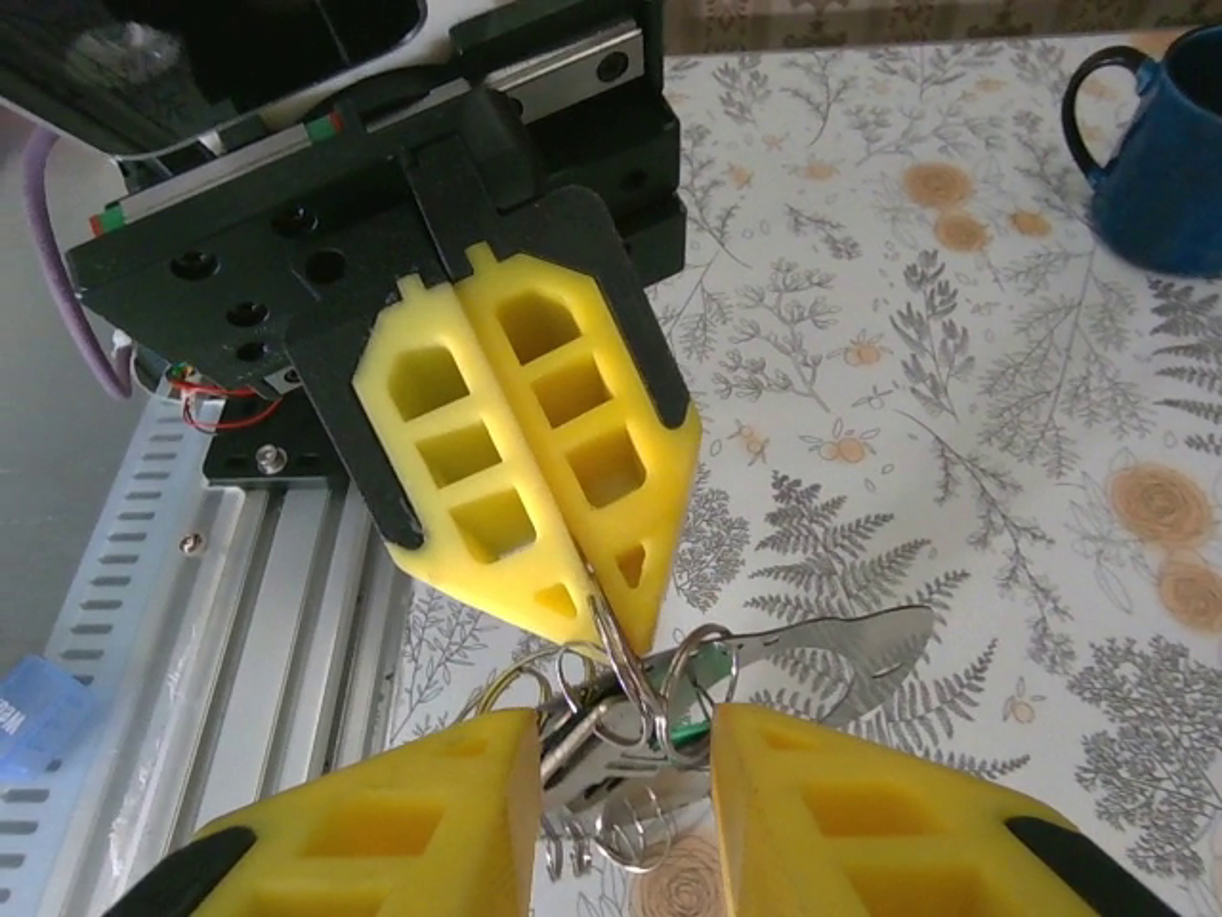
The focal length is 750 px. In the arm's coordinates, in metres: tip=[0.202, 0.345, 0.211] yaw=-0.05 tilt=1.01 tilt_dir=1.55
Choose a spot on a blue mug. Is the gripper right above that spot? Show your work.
Blue mug: pixel (1156, 205)
Going straight down, the gripper lands at: (643, 865)
Error right in the image ≈ 0.258 m
Error up in the image ≈ 0.273 m
Image right, in the arm's axes = (cos(yaw), sin(yaw)) = (cos(-0.05), sin(-0.05)) = (0.999, -0.050)
Image up, in the arm's axes = (-sin(yaw), cos(yaw)) = (0.050, 0.999)
Move = error right × image right + error up × image up = 0.258 × (0.999, -0.050) + 0.273 × (0.050, 0.999) = (0.271, 0.260) m
Goal = tip + move = (0.202, 0.345) + (0.271, 0.260) = (0.473, 0.605) m
Distance to move = √(0.271² + 0.260²) = 0.376 m
Lined up (within 0.02 m)? 0.376 ≥ 0.02, so no
